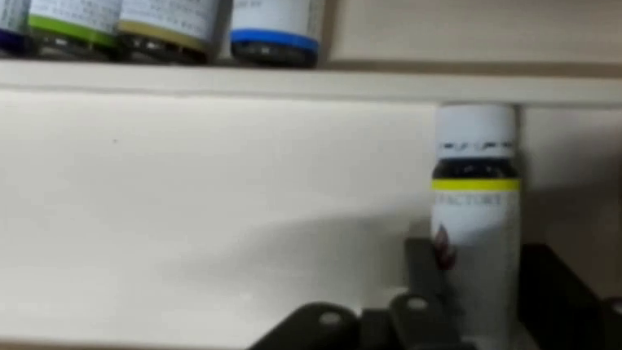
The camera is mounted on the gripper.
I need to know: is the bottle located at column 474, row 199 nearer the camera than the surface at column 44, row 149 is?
Yes
